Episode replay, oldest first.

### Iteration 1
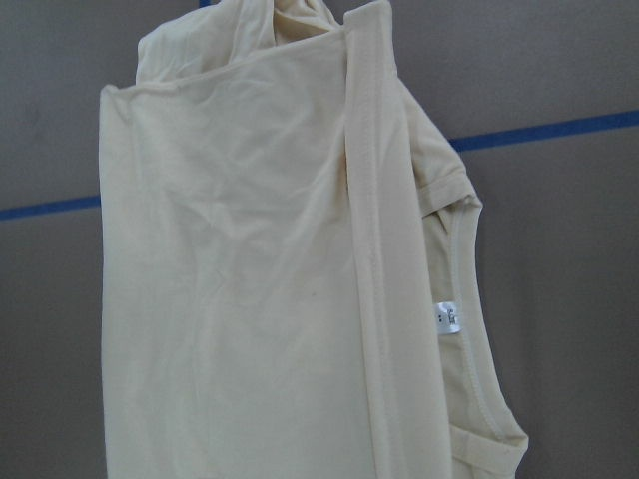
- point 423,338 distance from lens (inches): 11

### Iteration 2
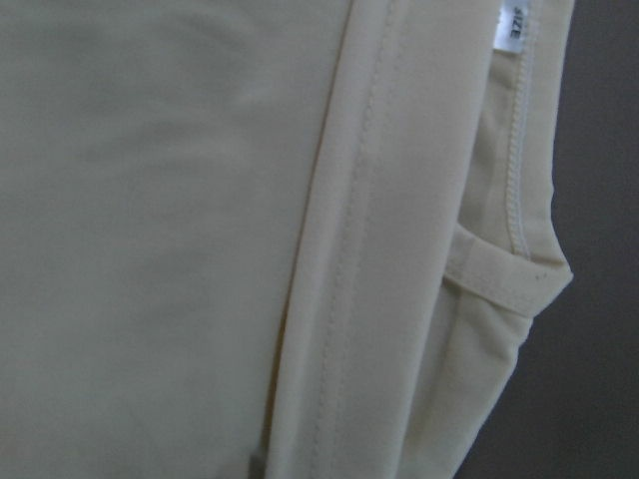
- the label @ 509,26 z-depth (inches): 6
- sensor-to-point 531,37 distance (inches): 6
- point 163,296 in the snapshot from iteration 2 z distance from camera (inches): 5
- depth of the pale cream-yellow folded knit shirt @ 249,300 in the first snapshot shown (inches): 13
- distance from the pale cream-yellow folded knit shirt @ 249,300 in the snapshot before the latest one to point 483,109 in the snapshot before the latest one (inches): 8
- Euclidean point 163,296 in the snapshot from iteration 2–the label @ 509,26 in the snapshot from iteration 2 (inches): 6
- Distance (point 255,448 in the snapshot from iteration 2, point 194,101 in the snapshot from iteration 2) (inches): 4
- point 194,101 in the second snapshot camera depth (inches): 5
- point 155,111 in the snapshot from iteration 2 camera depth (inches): 5
